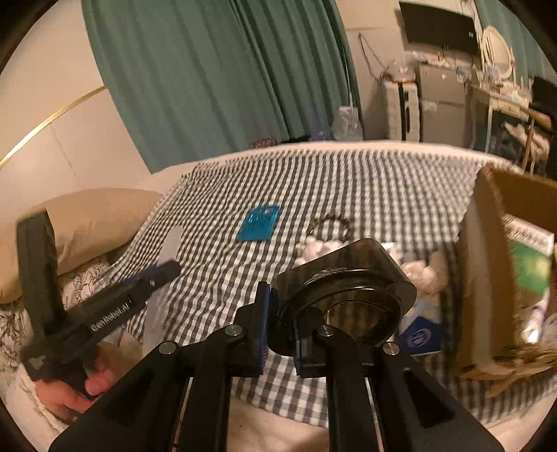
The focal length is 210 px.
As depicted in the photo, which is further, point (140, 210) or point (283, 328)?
point (140, 210)

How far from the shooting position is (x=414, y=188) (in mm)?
368

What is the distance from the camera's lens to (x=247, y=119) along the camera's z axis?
1.735 m

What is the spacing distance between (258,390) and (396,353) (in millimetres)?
227

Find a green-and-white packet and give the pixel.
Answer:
(529, 264)

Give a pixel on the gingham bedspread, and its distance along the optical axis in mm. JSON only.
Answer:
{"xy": [216, 278], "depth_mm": 372}

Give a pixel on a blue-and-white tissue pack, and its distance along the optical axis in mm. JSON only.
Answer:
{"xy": [421, 330], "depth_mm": 185}

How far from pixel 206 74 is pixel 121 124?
787 mm

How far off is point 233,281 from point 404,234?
30.2 centimetres

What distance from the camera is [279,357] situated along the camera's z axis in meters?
0.249

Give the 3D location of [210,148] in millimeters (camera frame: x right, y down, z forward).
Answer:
(-464, -575, 1338)

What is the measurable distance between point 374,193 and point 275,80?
6.726 ft

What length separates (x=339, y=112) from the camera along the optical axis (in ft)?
4.643

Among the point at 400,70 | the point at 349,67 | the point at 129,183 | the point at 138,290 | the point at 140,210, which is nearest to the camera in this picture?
the point at 138,290

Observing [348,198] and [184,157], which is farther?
[184,157]

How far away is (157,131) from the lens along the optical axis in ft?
3.117

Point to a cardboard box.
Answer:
[487, 271]

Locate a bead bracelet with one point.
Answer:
[331,223]

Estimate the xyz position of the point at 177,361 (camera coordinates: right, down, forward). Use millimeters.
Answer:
(-36, 47, 62)

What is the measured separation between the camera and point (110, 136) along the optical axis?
0.661m

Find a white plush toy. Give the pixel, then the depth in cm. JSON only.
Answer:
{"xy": [313, 249], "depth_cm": 31.3}

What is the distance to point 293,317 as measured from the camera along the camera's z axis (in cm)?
9.3

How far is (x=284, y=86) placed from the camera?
5.999 feet
